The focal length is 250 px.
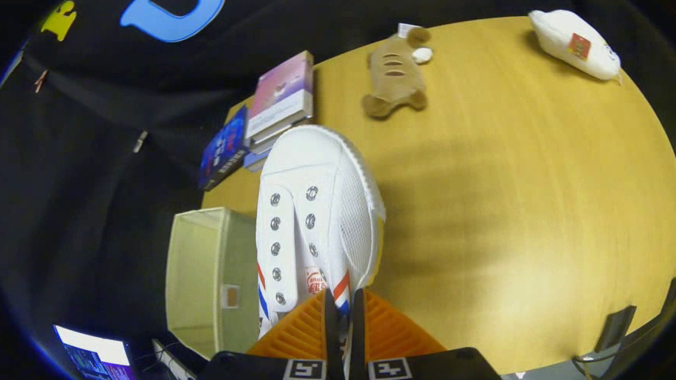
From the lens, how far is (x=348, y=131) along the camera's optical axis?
0.50m

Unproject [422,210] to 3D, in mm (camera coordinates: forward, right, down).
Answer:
(356, 124, 34)

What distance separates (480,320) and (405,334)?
10.14 inches

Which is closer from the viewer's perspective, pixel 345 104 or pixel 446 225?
pixel 446 225

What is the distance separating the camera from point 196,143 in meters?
1.07

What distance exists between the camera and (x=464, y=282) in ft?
0.93

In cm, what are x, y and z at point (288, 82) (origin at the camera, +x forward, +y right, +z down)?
(52.9, -11.7, -28.5)

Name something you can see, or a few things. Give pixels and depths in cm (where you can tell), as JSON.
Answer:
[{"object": "counter", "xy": [526, 214], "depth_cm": 26.8}, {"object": "white plush toy", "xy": [573, 43]}, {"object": "pale storage box", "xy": [210, 279]}, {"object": "brown plush toy", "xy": [395, 77], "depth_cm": 40.5}]

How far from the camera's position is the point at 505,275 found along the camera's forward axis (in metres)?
0.26

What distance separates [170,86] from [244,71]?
1.166 feet

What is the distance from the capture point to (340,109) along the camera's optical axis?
1.766 feet

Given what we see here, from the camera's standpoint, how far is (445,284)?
0.979ft

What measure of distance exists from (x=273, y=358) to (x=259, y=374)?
10mm

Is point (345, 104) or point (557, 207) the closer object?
point (557, 207)

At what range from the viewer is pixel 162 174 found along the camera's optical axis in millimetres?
955

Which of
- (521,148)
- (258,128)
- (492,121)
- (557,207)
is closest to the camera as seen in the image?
(557,207)

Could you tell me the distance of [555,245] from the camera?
0.750 feet

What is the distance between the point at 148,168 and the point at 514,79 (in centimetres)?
131.5
